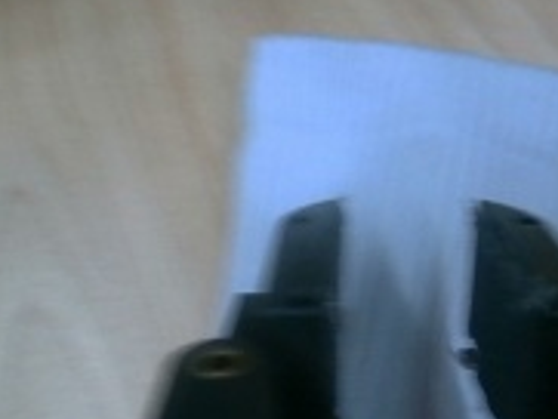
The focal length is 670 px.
Q1. Which one is farther, camera-wise: the surface at <41, 260> or the surface at <94, 38>? Format: JSON
A1. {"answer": "surface at <94, 38>"}

Q2. Depth of the surface at <507, 32> from the viewer? Use centimeters. Format: JSON
A2. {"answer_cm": 16.2}

Q3. Report the point-to-point distance between the surface at <94, 38> and the surface at <94, 75>. Use centimeters. Format: JSON
A3. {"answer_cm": 1.1}

Q4. Is the surface at <365, 383> nearer to the camera than the surface at <368, 100>, or the other way round? Format: JSON
A4. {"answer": "surface at <365, 383>"}

Q5. Need depth of the surface at <94, 75> from the camera. Use centimeters. Format: JSON
A5. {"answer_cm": 16.8}

Q6. Can you tell how far the surface at <337, 53> is from the camera? Use centimeters. Format: JSON
A6. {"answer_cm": 16.1}

